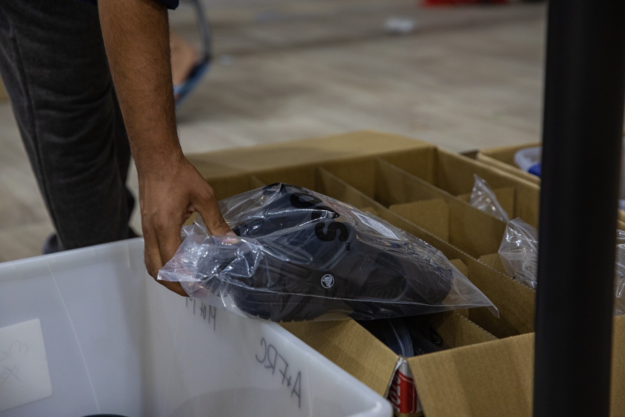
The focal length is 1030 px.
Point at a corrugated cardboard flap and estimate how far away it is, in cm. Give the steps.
Location: (299, 153)
Edge pixels: (190, 162), (432, 145)
Size in the image = sqrt((432 - 190)**2 + (162 - 145)**2) = 243 px
True size ~ 39.6 cm
Depth = focal length * true size / size in the image = 1030 * 39.6 / 243 = 167.9 cm
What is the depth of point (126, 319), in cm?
132.7
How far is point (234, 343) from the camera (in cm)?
115.9
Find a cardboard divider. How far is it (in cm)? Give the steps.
Location: (478, 272)
Edge pixels: (319, 168), (533, 324)
Size in the image = sqrt((533 - 319)**2 + (324 - 168)**2) = 265 px
True size ~ 31.8 cm
Depth = focal length * true size / size in the image = 1030 * 31.8 / 265 = 123.6 cm
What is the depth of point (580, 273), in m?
0.885
